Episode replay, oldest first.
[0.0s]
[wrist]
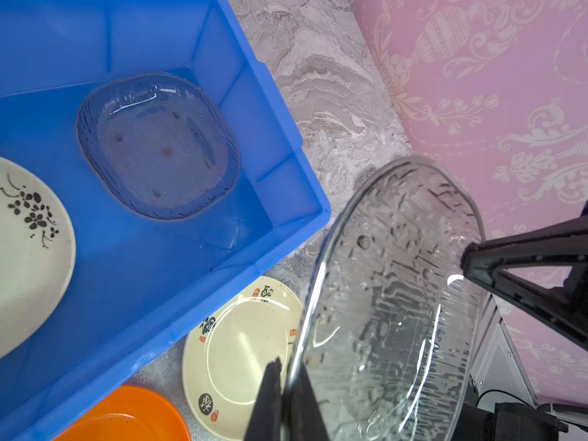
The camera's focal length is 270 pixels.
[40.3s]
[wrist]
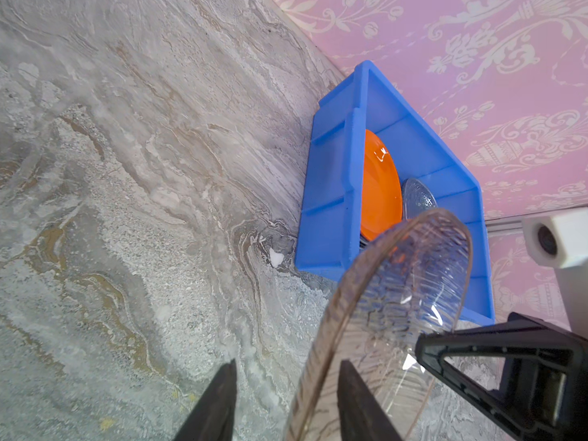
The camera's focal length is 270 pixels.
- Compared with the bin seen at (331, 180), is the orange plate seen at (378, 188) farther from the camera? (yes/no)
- Yes
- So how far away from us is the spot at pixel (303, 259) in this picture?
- Approx. 310 mm
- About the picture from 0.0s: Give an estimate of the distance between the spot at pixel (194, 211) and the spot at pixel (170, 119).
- Approx. 104 mm
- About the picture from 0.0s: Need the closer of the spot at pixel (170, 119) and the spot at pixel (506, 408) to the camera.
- The spot at pixel (170, 119)
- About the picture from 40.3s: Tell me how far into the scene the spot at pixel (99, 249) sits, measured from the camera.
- Approx. 202 mm
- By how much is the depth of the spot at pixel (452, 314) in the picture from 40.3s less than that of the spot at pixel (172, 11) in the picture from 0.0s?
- 55 mm
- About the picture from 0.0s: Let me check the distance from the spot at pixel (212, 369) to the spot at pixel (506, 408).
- Approx. 421 mm
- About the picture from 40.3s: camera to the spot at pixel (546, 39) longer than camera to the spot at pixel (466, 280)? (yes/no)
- Yes
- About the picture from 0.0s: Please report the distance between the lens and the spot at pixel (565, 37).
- Approx. 431 mm
